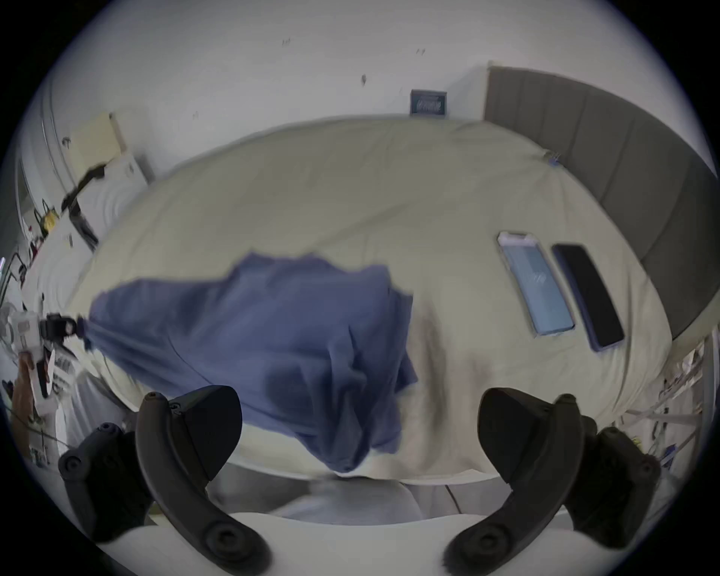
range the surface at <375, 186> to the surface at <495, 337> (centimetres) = 28.8
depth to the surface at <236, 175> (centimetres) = 43.7
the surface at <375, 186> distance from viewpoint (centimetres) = 33.1
